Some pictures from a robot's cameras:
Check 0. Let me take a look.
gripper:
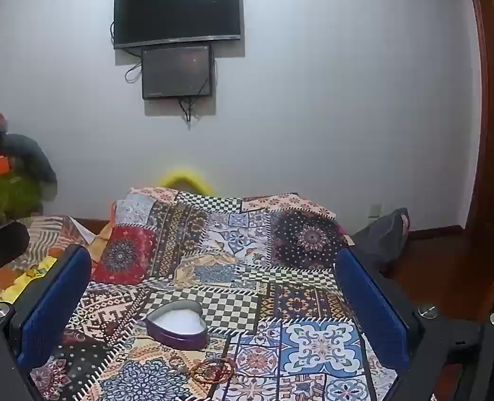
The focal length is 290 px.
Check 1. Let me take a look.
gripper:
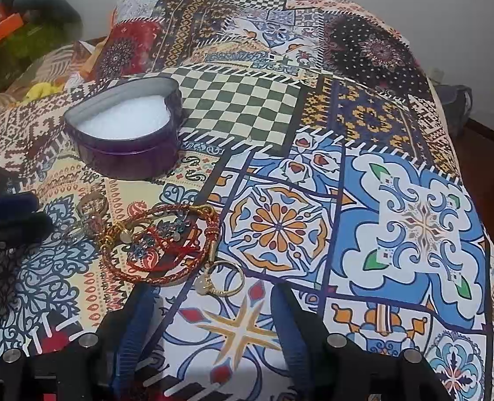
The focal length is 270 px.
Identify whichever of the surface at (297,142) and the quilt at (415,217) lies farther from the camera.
the surface at (297,142)
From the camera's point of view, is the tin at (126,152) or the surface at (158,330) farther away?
the tin at (126,152)
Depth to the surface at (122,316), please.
~3.1 inches
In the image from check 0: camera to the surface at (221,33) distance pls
~53.9 inches
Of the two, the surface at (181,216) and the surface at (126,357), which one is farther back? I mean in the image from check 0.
the surface at (181,216)
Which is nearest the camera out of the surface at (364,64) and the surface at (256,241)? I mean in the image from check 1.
the surface at (256,241)
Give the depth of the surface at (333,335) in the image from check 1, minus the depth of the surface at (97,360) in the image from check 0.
-11.1 inches
